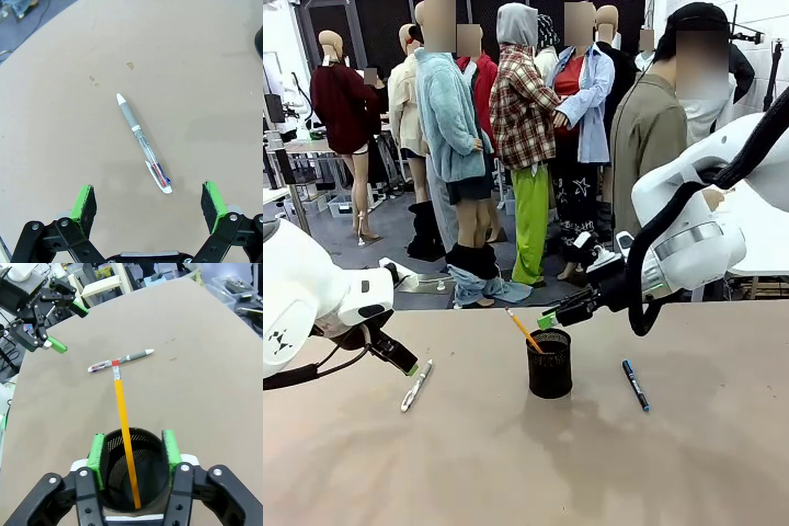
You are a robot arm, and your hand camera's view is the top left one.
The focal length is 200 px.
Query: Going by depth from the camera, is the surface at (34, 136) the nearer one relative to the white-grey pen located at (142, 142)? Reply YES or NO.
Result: NO
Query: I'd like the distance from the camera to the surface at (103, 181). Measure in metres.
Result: 0.252 metres
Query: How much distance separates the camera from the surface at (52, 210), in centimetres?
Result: 26.2 centimetres
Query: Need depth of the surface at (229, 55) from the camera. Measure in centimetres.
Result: 24.1 centimetres
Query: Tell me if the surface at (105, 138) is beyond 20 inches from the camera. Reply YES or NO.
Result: NO
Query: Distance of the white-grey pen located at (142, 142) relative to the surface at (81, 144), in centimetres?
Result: 8.5 centimetres
